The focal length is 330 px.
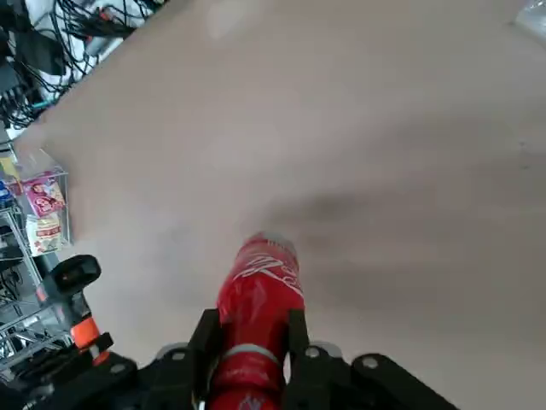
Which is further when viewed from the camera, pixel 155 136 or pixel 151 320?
pixel 151 320

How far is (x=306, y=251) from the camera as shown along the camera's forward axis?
57.4 centimetres

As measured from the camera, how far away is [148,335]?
101.3 cm

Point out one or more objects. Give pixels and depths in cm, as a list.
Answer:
- Coca-Cola bottle (260, 295): 15.8 cm

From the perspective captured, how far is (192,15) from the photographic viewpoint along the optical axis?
0.560m

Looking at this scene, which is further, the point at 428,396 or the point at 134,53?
the point at 134,53

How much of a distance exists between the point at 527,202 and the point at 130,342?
1.167 metres

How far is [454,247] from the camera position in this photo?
43.8cm

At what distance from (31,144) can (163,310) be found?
0.713 metres

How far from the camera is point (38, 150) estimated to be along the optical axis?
41.47 inches

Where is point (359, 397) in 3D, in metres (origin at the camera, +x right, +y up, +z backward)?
(0.025, -0.056, -0.095)

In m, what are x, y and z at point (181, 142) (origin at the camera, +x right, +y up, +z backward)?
(-0.187, 0.130, -0.666)

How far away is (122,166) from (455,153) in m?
0.726

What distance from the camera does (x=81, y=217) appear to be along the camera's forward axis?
1.030m

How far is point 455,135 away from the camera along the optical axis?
0.400 m

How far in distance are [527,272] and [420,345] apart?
0.626 ft

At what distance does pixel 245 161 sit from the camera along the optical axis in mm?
587

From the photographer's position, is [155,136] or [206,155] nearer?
[206,155]
